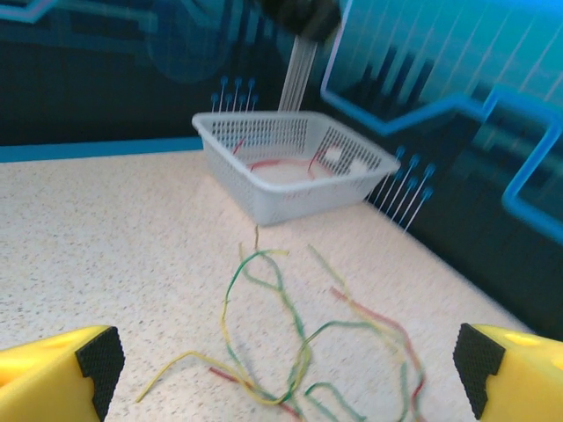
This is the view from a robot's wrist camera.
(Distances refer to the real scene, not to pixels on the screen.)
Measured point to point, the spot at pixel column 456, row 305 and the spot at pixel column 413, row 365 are 166 millimetres apart.
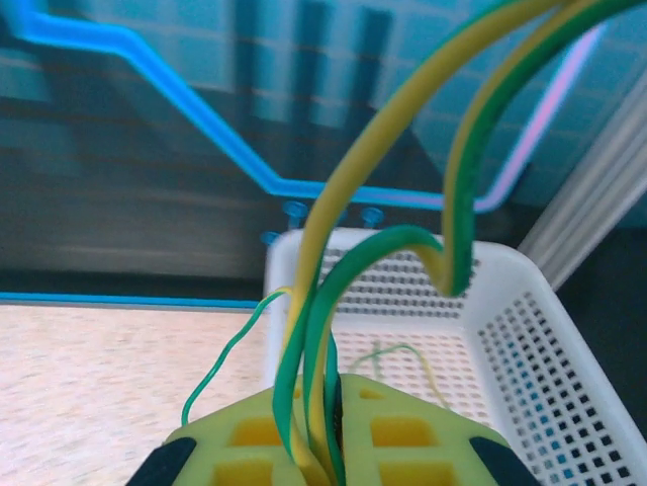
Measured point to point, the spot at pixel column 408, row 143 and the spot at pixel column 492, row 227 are 142 millimetres apart.
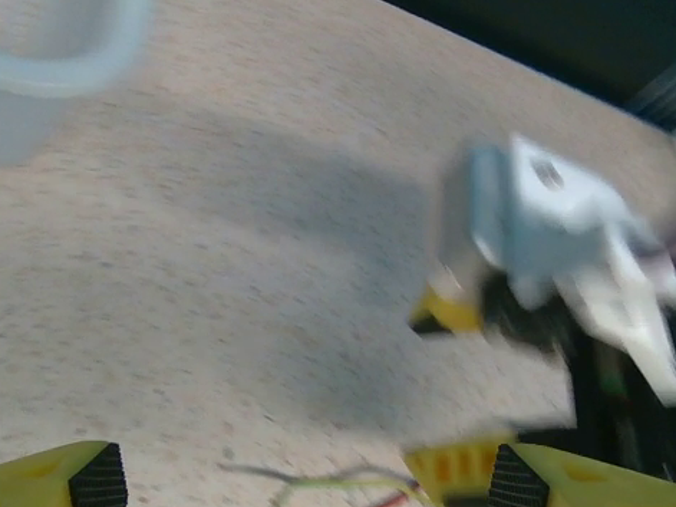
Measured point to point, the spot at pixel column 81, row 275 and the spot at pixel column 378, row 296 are 166 millimetres apart.
